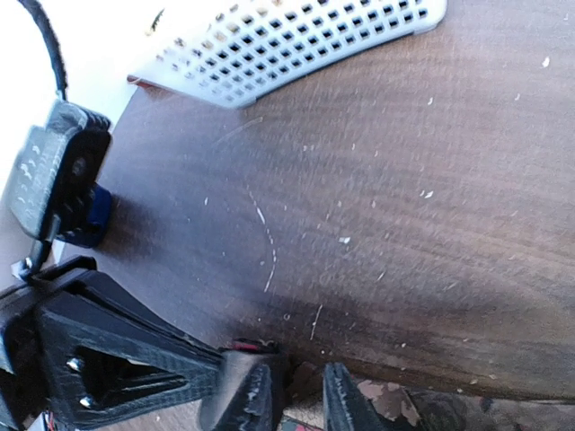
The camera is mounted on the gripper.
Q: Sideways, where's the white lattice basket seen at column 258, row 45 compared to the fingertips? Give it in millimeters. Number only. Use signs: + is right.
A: -23
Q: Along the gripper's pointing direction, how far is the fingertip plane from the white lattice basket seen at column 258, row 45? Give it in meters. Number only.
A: 0.137
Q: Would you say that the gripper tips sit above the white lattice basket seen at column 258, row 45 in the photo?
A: no
